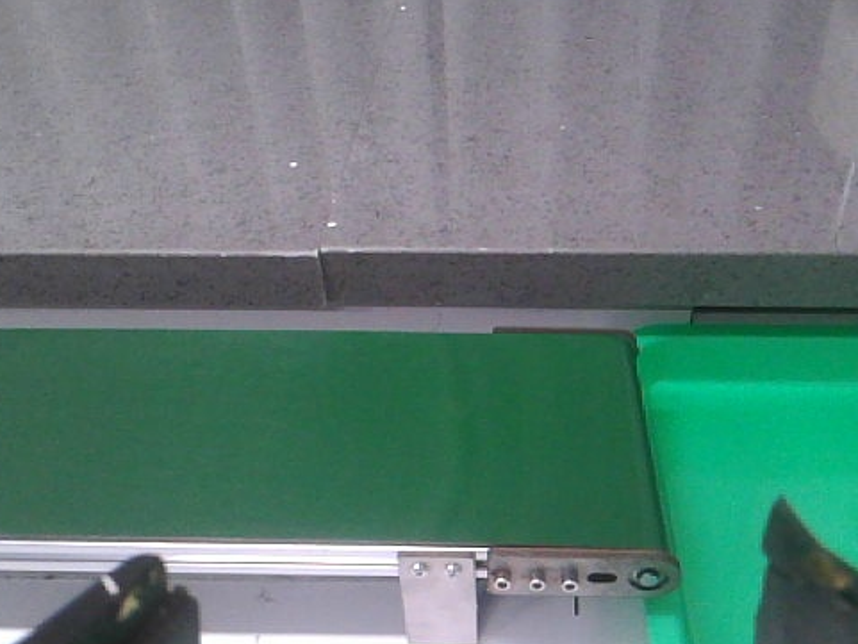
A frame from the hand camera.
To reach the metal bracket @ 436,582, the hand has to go left.
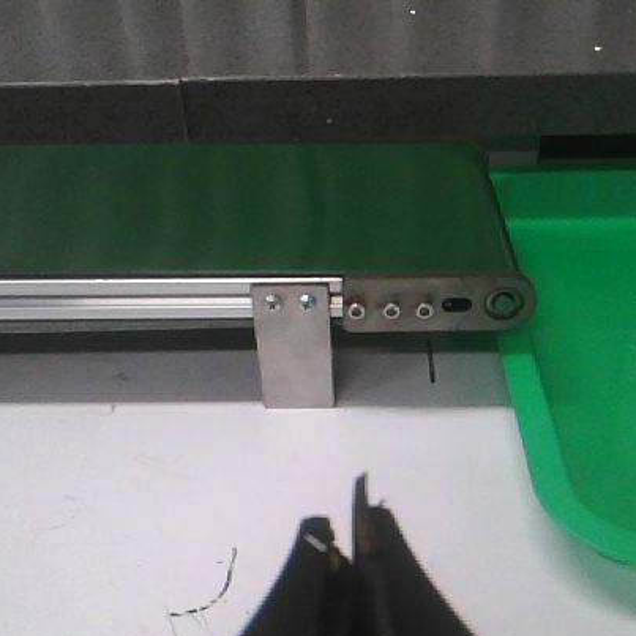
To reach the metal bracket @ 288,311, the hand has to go left.
